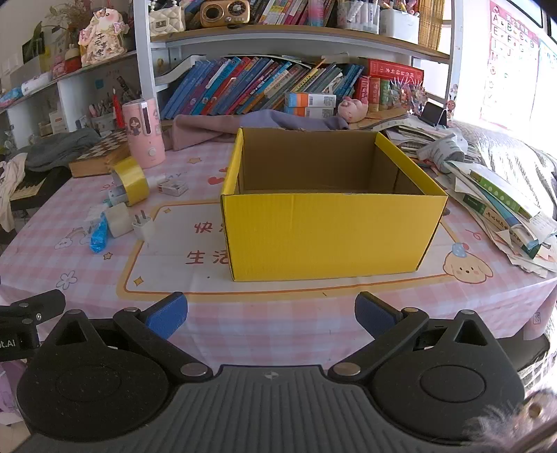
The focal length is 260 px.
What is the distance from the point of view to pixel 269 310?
0.913 ft

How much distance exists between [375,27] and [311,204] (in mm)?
664

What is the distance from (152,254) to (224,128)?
441mm

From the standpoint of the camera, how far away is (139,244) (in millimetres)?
361

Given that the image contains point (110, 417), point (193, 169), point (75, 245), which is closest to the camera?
point (110, 417)

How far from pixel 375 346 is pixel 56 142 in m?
1.004

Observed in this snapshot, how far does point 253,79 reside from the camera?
0.712m

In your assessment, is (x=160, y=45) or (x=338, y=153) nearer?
(x=338, y=153)

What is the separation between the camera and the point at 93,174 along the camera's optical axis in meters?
0.563

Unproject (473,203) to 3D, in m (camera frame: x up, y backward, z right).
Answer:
(0.060, -0.420, 0.428)

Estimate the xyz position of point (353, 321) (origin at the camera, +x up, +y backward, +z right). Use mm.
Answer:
(-99, -265, 93)

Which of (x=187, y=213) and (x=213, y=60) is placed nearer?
(x=187, y=213)

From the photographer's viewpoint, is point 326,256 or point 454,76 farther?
point 454,76

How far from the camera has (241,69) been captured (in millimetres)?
691

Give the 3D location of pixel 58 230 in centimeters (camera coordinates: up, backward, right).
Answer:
(0.2, -38.9, -41.5)

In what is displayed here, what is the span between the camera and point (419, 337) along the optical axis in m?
0.073

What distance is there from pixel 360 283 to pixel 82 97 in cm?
119.6

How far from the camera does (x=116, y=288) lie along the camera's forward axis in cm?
29.4

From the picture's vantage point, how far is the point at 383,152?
1.263 feet

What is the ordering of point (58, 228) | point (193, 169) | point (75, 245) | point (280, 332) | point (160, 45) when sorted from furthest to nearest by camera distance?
point (160, 45) → point (193, 169) → point (58, 228) → point (75, 245) → point (280, 332)

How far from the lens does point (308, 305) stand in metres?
0.282

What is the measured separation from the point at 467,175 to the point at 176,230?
58.8cm

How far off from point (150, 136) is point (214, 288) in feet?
1.404
